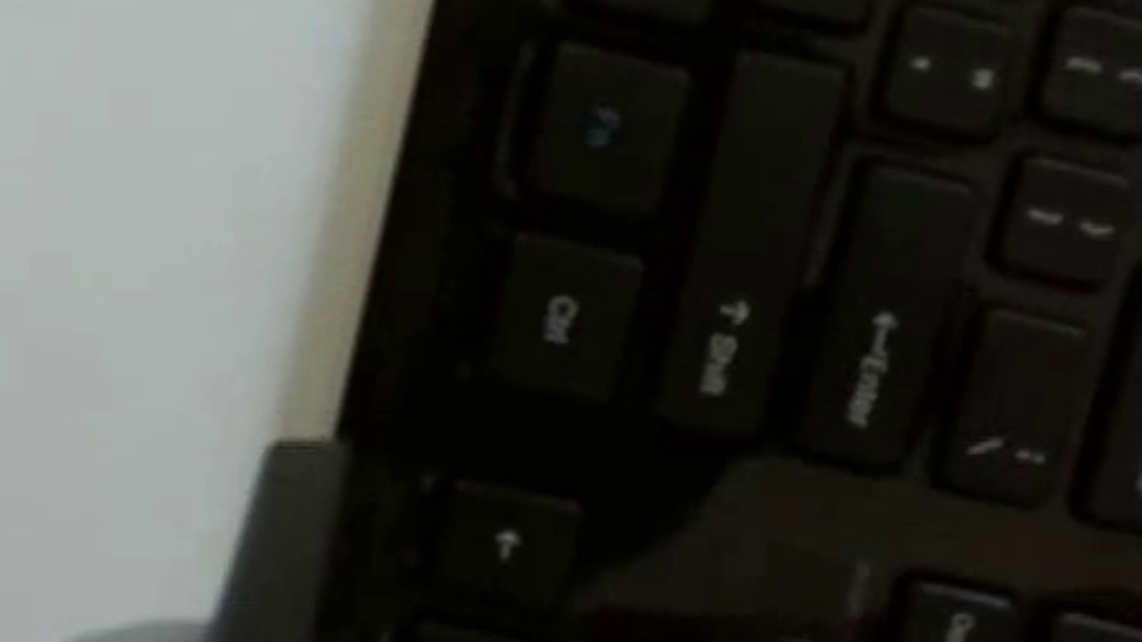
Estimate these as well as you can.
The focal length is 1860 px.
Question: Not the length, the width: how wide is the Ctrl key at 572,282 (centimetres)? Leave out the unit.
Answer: 1.6

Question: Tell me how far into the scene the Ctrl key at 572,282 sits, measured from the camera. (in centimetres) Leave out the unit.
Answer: 23.0

